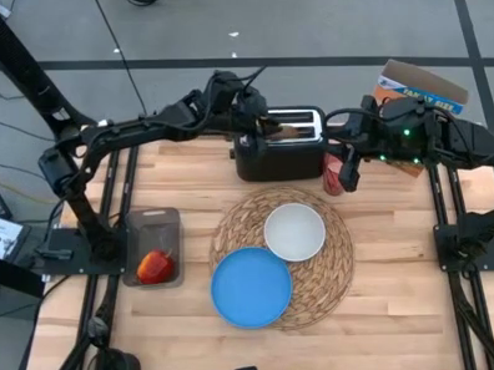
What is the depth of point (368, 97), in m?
0.732
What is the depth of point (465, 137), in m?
0.627
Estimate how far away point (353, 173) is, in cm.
68.5
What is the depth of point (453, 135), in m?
0.634
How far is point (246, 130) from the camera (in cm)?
90.3
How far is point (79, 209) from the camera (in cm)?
79.9
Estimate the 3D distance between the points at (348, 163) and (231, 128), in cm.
31.4
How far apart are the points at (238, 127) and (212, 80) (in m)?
0.134
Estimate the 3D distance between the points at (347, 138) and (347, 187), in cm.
11.7
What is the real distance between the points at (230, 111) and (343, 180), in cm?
33.0
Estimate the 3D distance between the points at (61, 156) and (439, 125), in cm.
65.0
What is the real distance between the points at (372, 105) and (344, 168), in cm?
13.9
